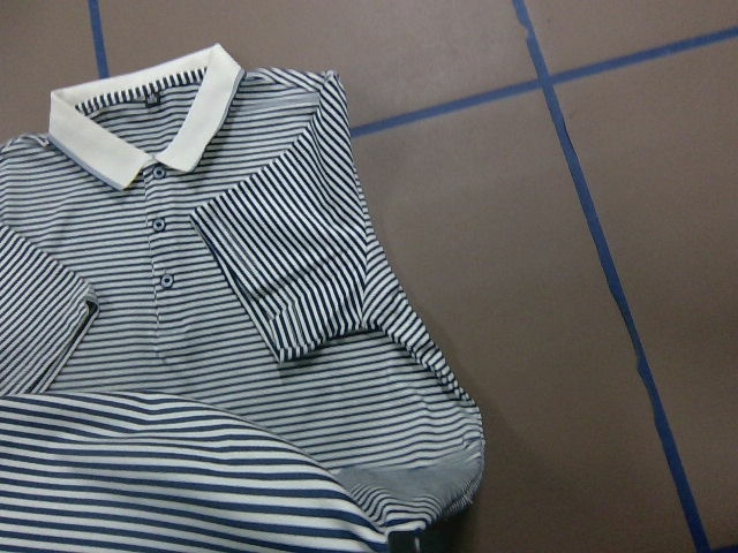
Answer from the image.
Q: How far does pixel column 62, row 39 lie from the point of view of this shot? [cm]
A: The depth is 52.7 cm.
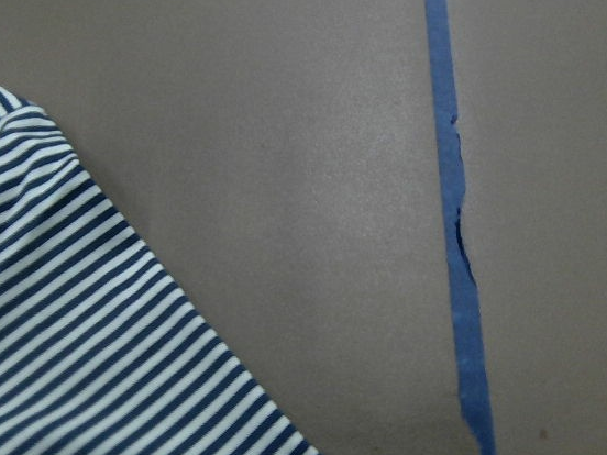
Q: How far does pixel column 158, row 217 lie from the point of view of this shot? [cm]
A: The depth is 19.3 cm.
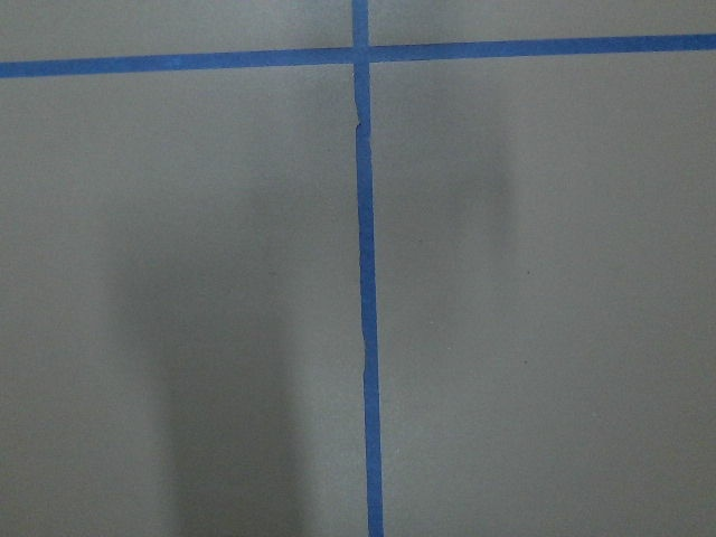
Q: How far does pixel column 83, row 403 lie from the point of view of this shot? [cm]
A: The depth is 34.5 cm.
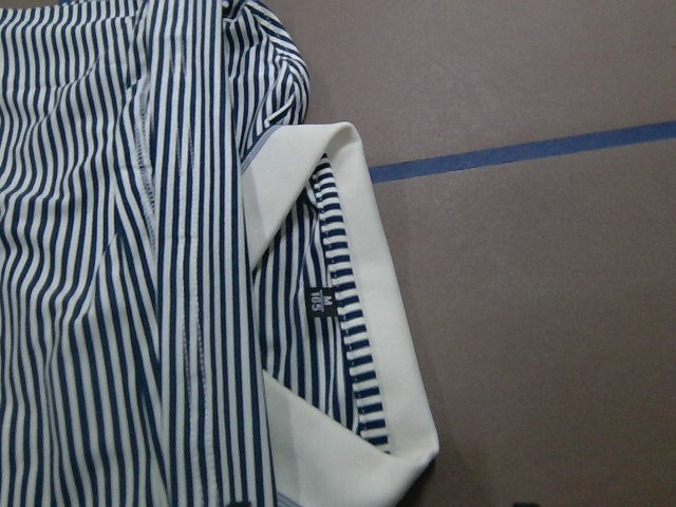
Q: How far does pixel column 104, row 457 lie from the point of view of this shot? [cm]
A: The depth is 20.0 cm.
